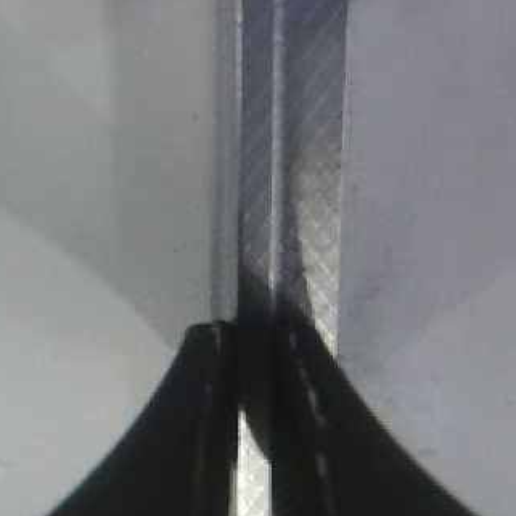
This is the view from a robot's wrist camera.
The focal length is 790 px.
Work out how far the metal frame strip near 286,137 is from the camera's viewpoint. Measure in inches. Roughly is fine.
Approx. 5 inches.
